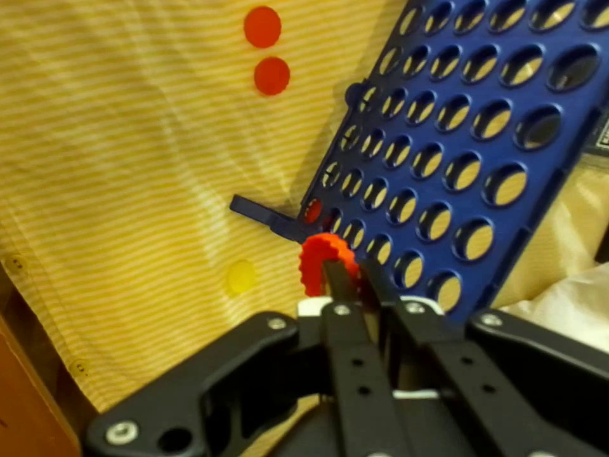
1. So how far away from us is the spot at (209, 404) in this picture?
9.3 cm
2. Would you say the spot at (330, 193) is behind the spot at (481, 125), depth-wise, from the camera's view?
Yes
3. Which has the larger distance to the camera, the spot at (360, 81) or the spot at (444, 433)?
The spot at (360, 81)
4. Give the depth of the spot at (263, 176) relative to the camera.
43.3 cm
